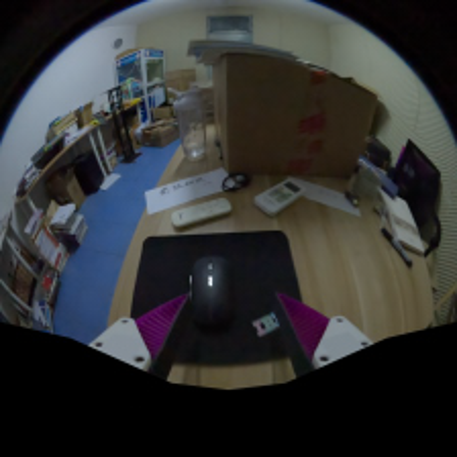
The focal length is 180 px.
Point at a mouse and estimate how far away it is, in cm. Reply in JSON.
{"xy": [211, 276], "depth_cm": 22.5}
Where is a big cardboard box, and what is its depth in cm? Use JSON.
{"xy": [274, 117], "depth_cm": 31.7}
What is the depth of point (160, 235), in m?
0.317
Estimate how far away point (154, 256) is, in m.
0.282
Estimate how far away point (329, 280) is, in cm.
25.6
